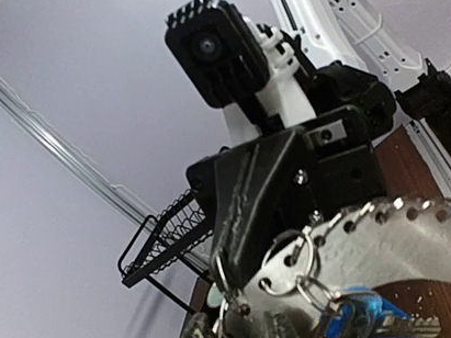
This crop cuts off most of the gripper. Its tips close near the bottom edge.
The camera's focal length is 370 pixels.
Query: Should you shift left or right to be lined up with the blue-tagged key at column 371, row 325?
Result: right
